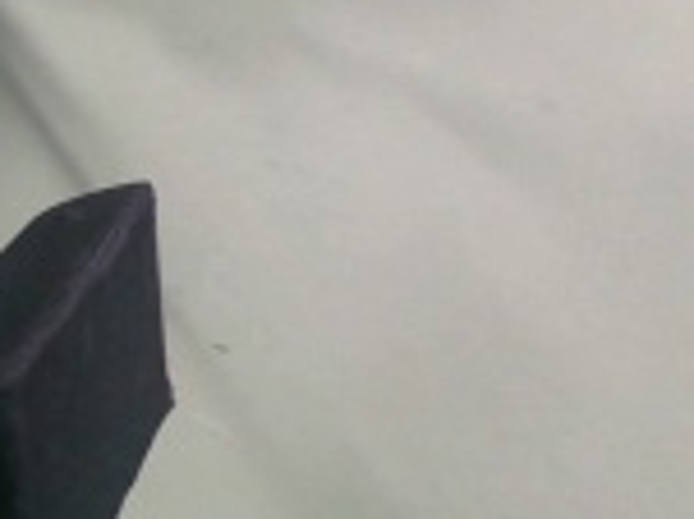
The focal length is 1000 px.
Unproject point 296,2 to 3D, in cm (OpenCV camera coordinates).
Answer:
(-1.5, -7.7, 29.5)

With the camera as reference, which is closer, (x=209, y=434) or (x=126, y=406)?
(x=126, y=406)

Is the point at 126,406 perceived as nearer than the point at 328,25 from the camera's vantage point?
Yes

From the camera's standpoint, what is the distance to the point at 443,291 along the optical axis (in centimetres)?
23.1

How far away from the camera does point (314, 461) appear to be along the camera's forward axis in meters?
0.213

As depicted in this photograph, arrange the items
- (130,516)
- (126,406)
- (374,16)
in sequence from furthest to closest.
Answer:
(374,16), (130,516), (126,406)

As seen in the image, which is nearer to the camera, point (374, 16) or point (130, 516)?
point (130, 516)

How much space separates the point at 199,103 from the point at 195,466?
106 mm

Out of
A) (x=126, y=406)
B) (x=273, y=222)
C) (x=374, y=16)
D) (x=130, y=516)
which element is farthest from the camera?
(x=374, y=16)

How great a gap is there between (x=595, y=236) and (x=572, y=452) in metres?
0.054

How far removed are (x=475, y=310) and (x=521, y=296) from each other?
0.036 feet

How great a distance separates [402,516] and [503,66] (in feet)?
0.414

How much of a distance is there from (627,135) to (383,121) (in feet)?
0.207

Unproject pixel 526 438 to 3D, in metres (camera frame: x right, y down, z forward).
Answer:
(0.038, 0.037, 0.209)

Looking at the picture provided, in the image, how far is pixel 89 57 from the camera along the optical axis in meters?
0.294

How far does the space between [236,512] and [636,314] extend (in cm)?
9.6

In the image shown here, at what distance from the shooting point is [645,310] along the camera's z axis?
221mm

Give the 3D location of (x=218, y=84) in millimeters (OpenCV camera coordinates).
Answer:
(-36, -49, 280)

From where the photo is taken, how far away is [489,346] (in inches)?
8.72

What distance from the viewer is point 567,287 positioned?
8.93 inches

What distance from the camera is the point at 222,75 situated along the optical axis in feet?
0.925

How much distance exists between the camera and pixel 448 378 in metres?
0.219

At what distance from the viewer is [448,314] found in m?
0.228
